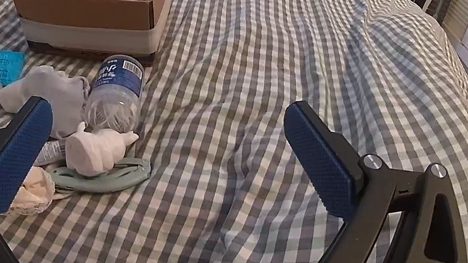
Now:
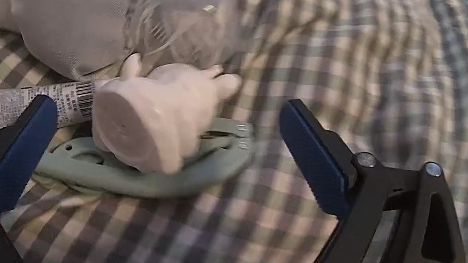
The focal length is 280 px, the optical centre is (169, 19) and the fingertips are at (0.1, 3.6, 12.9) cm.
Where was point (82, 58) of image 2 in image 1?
[60, 127]
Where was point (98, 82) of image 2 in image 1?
[68, 137]
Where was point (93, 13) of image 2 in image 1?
[65, 106]
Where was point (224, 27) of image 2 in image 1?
[135, 112]
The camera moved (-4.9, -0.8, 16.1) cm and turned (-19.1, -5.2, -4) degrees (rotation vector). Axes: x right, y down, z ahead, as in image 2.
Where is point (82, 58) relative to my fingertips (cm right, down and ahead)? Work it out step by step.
Match in image 1: (60, 127)
Lens distortion: too large to triangulate
Estimated depth ≈ 14.7 cm
Right of the camera = (x - centre x) * depth / focal length = (82 - 169) * 14.7 / 280 = -4.6 cm
Down from the camera = (y - centre y) * depth / focal length = (58 - 19) * 14.7 / 280 = 2.0 cm
From the fingertips = (right, down, depth) - fingertips = (-4.6, 2.0, 14.7) - (0.1, 3.6, 12.9) = (-4.7, -1.6, 1.8) cm
Would the fingertips close on that exact spot? no
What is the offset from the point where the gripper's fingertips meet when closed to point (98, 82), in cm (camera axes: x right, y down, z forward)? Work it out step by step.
Match in image 1: (68, 137)
Lens distortion: too large to triangulate
Estimated depth ≈ 15.0 cm
Right of the camera ≈ -4.0 cm
Down from the camera ≈ 3.5 cm
From the fingertips = (right, down, depth) - fingertips = (-4.0, 3.5, 15.0) - (0.1, 3.6, 12.9) = (-4.1, -0.1, 2.1) cm
Would the fingertips close on that exact spot? no
